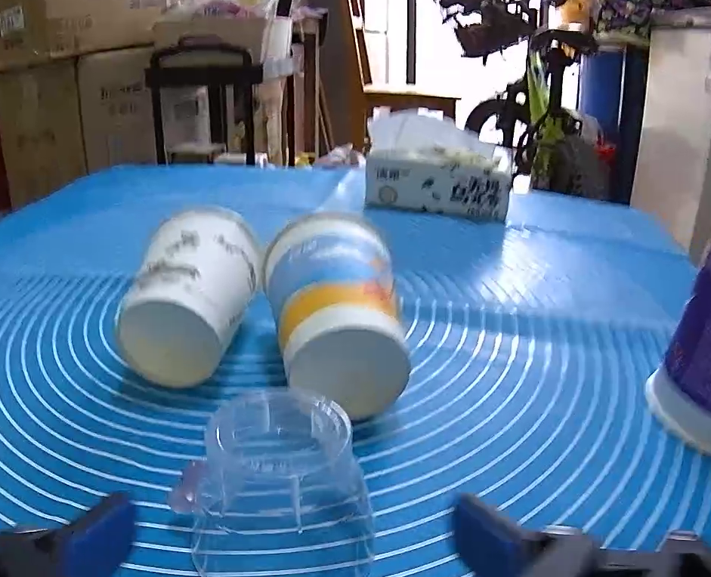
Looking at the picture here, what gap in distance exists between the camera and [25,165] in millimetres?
891

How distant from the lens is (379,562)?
0.551ft

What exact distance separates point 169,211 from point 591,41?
2.483 ft

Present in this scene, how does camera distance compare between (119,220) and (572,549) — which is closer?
(572,549)

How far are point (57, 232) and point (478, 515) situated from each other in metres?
0.468

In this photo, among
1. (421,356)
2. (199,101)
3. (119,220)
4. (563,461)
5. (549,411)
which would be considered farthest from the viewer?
(199,101)

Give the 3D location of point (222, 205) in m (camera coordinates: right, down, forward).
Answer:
(-0.123, -0.080, 0.518)

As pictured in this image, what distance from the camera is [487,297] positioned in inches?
13.82

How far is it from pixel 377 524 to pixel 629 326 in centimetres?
22.6

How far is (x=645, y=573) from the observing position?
2.93 inches

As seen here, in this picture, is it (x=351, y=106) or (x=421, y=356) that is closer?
(x=421, y=356)

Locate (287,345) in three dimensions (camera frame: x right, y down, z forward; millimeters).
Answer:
(-27, 23, 225)

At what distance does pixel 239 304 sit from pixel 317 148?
1736mm

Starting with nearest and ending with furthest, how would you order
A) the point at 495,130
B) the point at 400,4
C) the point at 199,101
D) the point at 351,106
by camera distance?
the point at 199,101, the point at 495,130, the point at 351,106, the point at 400,4

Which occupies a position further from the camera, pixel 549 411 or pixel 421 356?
pixel 421 356

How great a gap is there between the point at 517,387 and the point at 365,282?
0.304 feet

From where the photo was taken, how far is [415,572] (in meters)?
0.164

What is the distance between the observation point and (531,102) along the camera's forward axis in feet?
4.232

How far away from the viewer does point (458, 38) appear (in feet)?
4.623

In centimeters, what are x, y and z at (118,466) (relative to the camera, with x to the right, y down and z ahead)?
(-9.4, 6.9, 20.1)

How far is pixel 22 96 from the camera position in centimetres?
82.9

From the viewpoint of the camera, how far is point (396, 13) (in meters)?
2.761

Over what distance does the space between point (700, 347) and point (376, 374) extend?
0.149 meters
